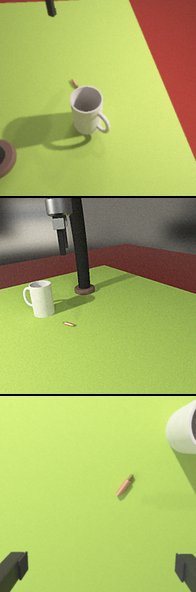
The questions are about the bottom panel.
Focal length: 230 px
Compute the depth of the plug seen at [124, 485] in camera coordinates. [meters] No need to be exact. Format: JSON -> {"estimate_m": 0.37}
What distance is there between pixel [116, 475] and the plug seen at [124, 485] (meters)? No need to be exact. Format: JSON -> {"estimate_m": 0.02}
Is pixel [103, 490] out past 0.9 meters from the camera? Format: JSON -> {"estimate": false}
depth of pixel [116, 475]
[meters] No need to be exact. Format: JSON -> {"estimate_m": 0.38}
